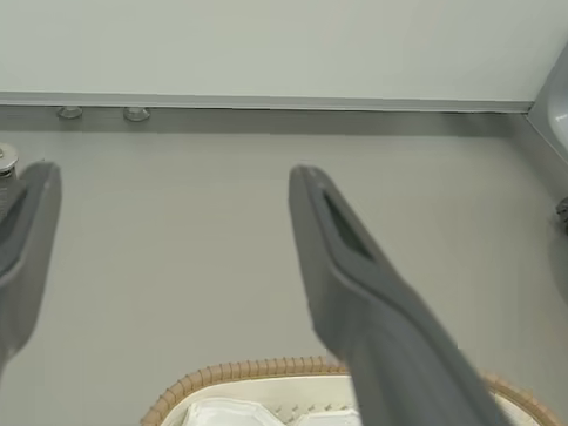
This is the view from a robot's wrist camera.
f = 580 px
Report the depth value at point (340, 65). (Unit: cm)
about 74.0 cm
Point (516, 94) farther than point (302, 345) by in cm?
about 24.4 cm
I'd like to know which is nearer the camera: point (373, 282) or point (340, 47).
point (373, 282)
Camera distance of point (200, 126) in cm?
about 81.0 cm
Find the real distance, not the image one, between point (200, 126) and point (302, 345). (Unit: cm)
about 35.5 cm
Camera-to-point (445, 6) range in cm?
about 71.4 cm
